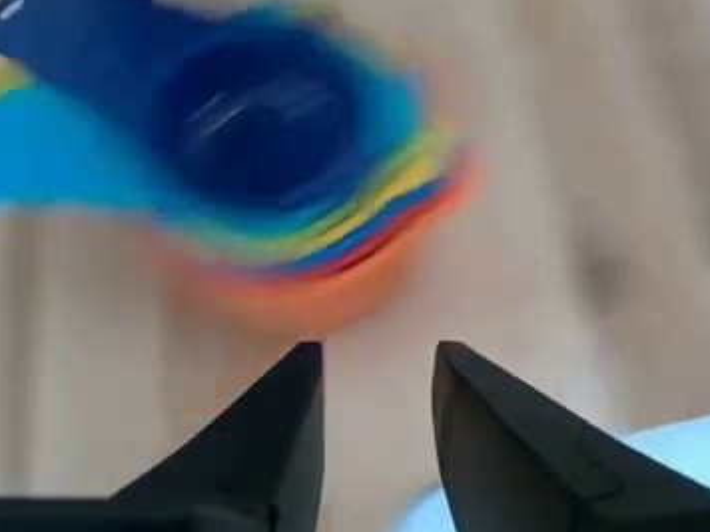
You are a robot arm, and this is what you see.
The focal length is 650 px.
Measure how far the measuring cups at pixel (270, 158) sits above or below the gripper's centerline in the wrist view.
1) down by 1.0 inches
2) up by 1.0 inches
2
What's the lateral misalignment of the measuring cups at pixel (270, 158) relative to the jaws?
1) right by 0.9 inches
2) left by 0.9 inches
2
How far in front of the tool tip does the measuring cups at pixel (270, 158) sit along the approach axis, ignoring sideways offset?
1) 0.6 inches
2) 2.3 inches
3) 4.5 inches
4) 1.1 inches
2
